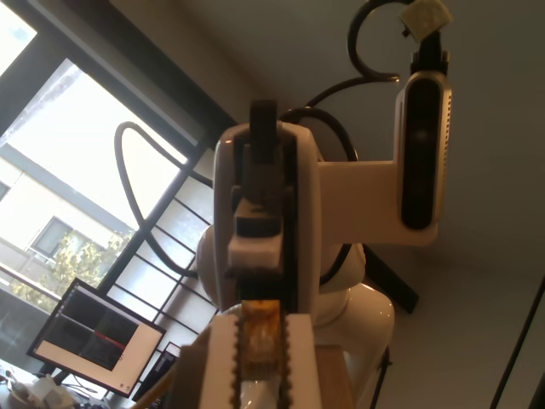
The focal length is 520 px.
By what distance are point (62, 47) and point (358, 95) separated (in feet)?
5.117

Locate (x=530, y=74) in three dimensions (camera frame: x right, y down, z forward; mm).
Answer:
(1028, -536, 2099)

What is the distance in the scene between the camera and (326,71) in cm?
261.5

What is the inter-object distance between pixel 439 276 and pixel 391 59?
2.153 m

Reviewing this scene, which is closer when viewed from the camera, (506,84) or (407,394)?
(506,84)

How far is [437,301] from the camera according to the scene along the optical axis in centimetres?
378.8

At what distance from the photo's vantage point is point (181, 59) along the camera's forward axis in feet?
9.488

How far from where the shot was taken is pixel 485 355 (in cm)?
321.5

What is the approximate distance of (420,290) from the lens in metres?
3.984

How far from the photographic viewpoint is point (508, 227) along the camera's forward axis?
3.088 meters

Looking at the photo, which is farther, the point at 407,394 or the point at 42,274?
the point at 407,394

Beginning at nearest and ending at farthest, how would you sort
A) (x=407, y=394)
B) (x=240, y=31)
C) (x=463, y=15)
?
(x=463, y=15)
(x=240, y=31)
(x=407, y=394)

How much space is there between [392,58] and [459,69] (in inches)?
11.83

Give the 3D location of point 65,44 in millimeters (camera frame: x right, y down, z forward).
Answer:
(-1084, -851, 2727)

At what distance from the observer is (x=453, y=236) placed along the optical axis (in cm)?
353.7

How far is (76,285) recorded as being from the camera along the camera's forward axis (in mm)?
2080

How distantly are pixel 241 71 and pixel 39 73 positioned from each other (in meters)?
1.086

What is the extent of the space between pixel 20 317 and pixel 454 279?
9.358 ft

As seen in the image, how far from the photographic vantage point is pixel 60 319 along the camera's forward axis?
6.578 ft

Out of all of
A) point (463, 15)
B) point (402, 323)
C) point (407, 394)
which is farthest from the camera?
point (402, 323)

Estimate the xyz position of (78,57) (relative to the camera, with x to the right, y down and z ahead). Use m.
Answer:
(-1.025, -0.794, 2.757)

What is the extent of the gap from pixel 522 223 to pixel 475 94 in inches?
39.51

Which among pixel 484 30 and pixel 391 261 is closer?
pixel 484 30
